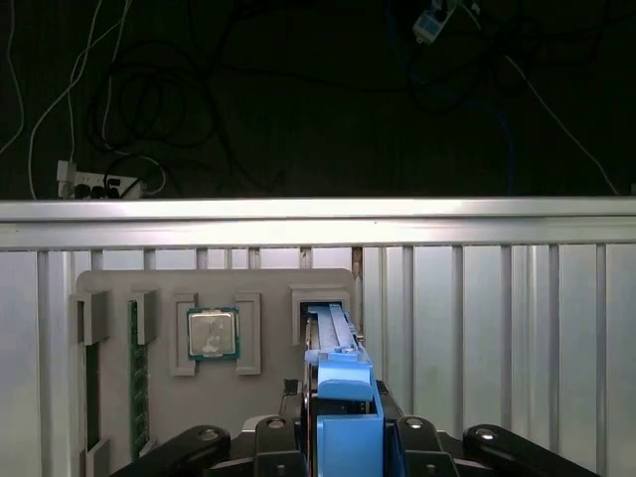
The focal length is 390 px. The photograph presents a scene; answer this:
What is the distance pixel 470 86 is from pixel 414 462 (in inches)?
49.04

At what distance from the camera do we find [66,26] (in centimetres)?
110.4

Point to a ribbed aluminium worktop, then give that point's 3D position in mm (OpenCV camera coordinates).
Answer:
(497, 348), at (143, 84, 312)

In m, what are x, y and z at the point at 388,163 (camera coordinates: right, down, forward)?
(0.203, -0.233, 1.139)

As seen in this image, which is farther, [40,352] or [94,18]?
[94,18]

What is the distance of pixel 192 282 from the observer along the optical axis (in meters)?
0.29

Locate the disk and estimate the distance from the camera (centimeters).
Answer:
[339,368], 13.9 centimeters

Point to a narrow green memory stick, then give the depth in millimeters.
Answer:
(138,372), 274 millimeters

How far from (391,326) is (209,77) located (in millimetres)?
1036

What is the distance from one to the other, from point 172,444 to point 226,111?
3.698ft

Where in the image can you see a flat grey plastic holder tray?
[213,422]

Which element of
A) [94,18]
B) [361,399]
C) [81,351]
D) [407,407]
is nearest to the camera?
[361,399]

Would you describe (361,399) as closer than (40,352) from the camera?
Yes

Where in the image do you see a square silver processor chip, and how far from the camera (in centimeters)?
(213, 333), 28.1 centimeters

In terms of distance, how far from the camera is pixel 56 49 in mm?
1105

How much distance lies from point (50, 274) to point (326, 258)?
0.21 m

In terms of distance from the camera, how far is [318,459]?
0.12 m

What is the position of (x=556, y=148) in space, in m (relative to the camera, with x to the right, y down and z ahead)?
(0.712, -0.285, 1.164)

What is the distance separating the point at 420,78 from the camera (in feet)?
3.73

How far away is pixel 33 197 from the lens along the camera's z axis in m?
1.11

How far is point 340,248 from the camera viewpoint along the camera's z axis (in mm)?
305

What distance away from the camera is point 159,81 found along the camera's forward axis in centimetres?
111.1
